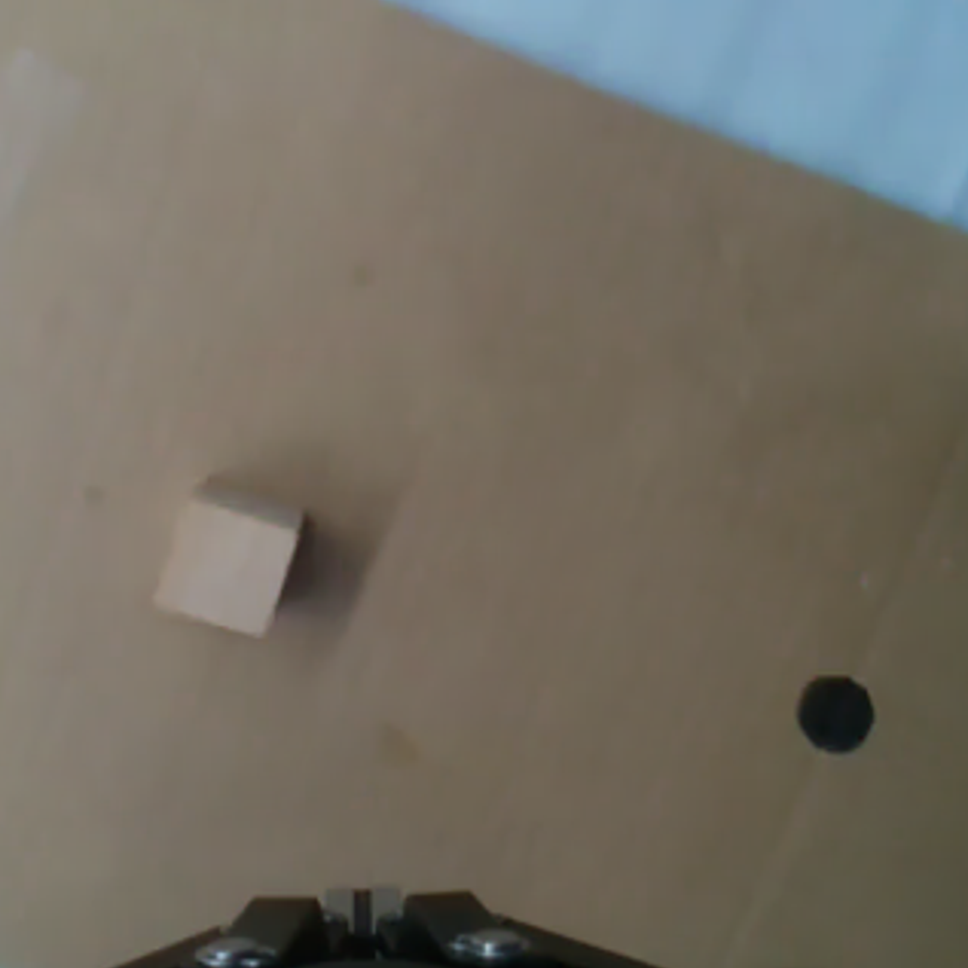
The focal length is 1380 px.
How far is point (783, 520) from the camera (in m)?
0.372
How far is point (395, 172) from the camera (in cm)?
35.4
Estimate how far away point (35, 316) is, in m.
0.363
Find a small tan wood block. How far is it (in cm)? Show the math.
Location: (239, 529)
Opposite edges: (211, 621), (248, 495)
Apparent size = √((248 - 211)² + (621 - 495)²) = 131 px
Physical size ≈ 3.5 cm
Depth = focal length × physical size / apparent size = 1380 × 3.5 / 131 = 36.9 cm
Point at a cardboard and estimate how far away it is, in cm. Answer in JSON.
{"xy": [706, 441], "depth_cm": 36.7}
